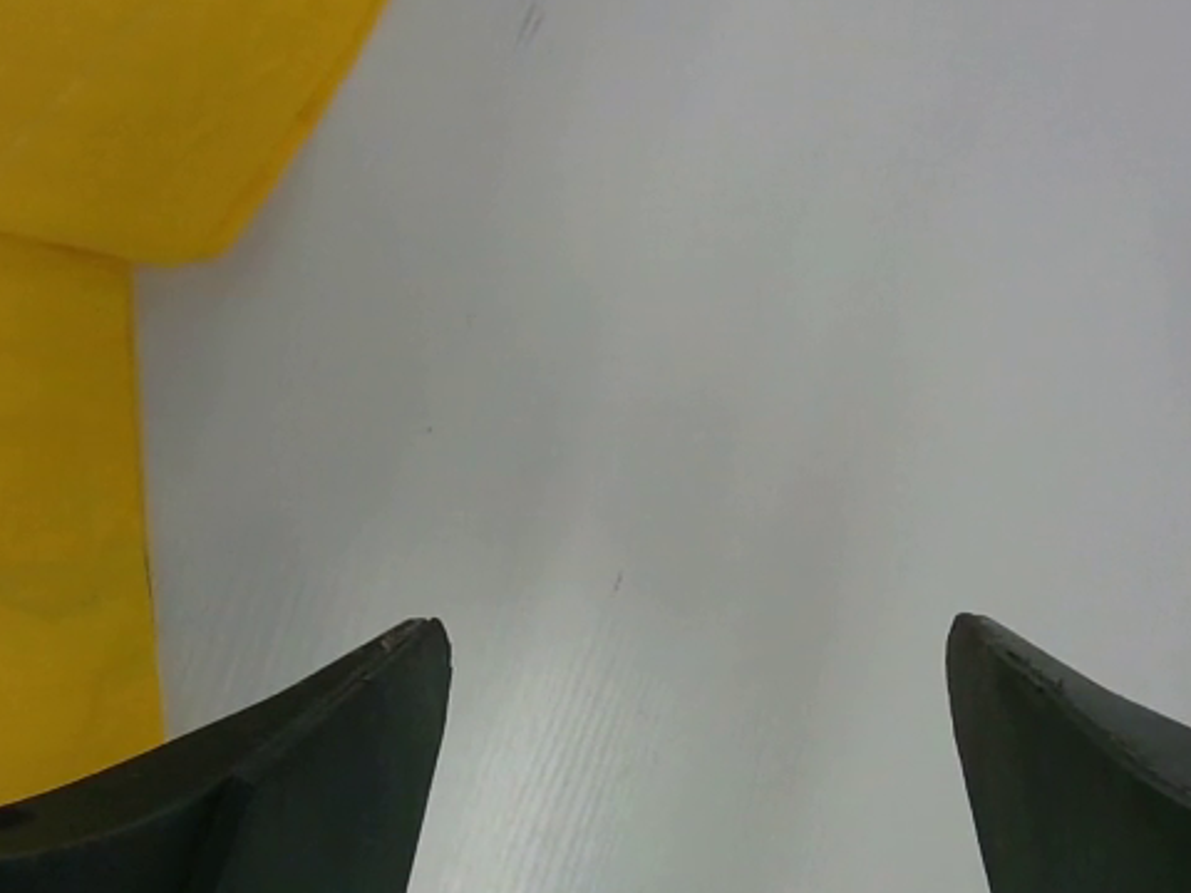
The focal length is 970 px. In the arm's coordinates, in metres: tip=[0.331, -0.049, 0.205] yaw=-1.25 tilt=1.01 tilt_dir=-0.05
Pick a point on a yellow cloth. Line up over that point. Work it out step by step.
Yellow cloth: at (105, 83)
Where the gripper would land: (409, 594)
Offset right in the image ≈ -0.089 m
Offset up in the image ≈ 0.145 m
Image right, in the arm's axes = (cos(yaw), sin(yaw)) = (cos(-1.25), sin(-1.25)) = (0.315, -0.949)
Image up, in the arm's axes = (-sin(yaw), cos(yaw)) = (0.949, 0.315)
Move = offset right · image right + offset up · image up = -0.089 · (0.315, -0.949) + 0.145 · (0.949, 0.315) = (0.110, 0.130) m
New position = tip + move = (0.331, -0.049) + (0.110, 0.130) = (0.441, 0.081) m
Distance to move = √(0.110² + 0.130²) = 0.170 m
Lined up before the move (within 0.02 m)? 0.170 ≥ 0.02, so no
